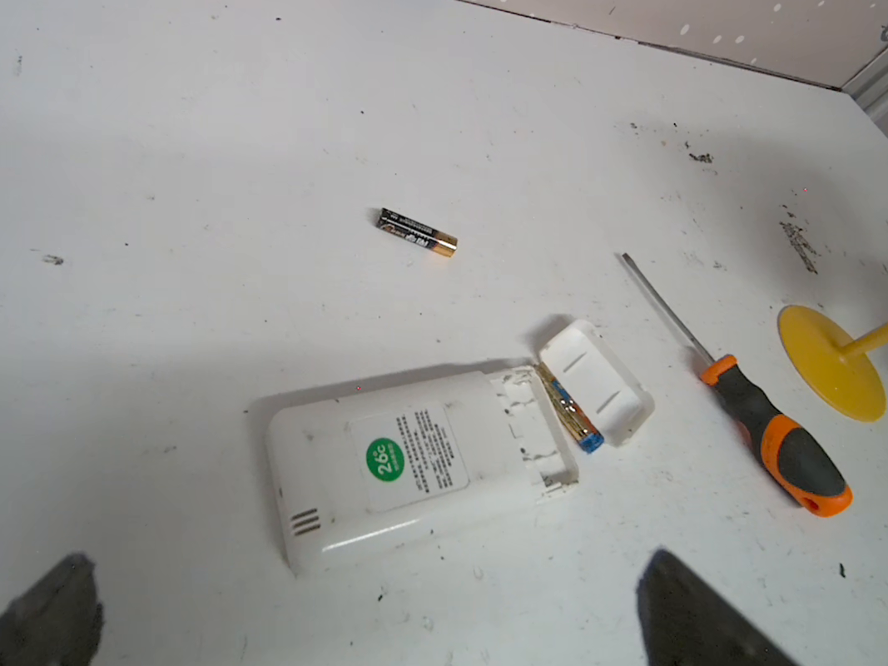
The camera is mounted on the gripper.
Q: Which side of the face-down white remote seen at (391, 460) would I tap, right or left as seen in the image, to move it farther from the orange-and-black screwdriver seen at (781, 439)?
Options: right | left
A: right
Q: If the image gets a direction arrow showing which way the orange-and-black screwdriver seen at (781, 439) must move to reach the gripper, does it point left or right?
Options: left | right
A: left
